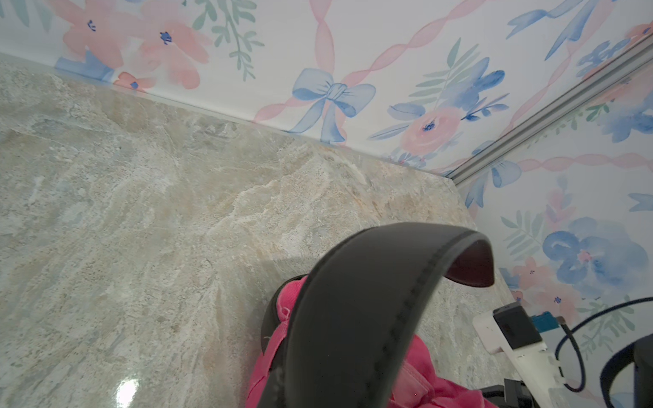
The spot at pixel (247, 71) or the spot at pixel (527, 164), which one's closer? Tell me briefly.
Closer: the spot at pixel (247, 71)
Say which is nearer to the lens: the spot at pixel (426, 12) or the spot at pixel (139, 63). Tell me briefly.
The spot at pixel (139, 63) is closer to the camera.
From where this photo was taken, how far away is the spot at pixel (250, 202)? Answer in centimetres. Roughly is fine. Tell me briefly.
About 34 cm.
I'd like the distance from the camera to the spot at pixel (295, 69). Answer in centimetres. Roughly is fine. Tell me briefly.
Around 40 cm.
How far is the spot at pixel (598, 347) from where the picture was taken? Answer in centimetres. Roughly is fine. Tell me briefly.
63 cm from the camera.
